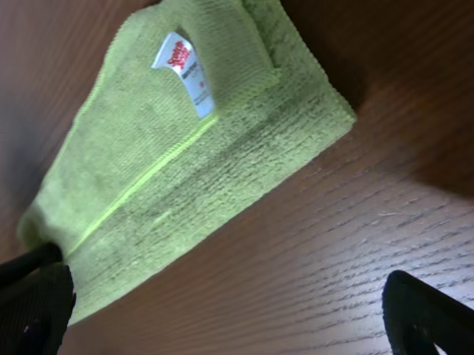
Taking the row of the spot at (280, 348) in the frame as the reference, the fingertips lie above it.
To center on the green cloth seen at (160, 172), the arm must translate left.
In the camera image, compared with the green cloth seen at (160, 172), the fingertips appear lower.
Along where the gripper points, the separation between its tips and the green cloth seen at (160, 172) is 96 millimetres.
